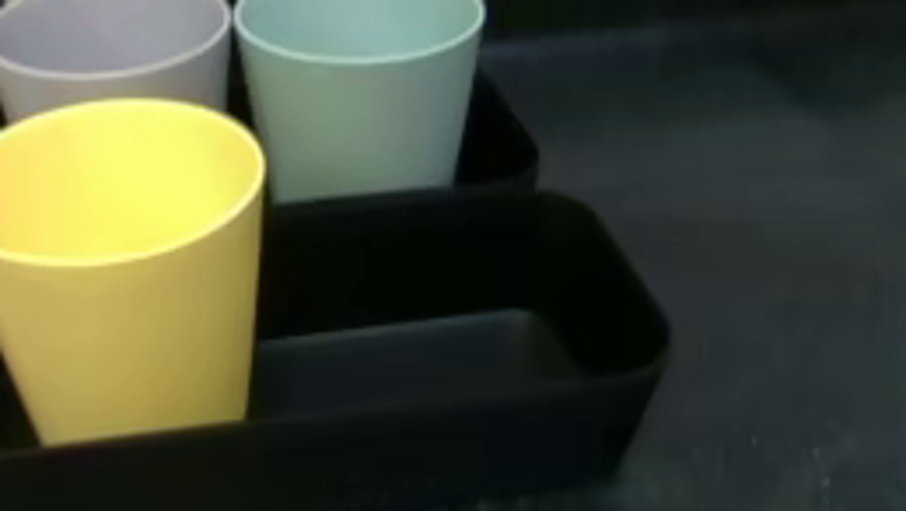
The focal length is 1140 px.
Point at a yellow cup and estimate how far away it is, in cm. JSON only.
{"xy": [99, 197], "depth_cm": 29.6}
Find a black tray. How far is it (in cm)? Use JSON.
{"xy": [459, 362], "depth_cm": 32.9}
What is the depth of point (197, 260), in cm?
24.6
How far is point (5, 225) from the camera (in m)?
0.28
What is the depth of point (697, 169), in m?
0.42
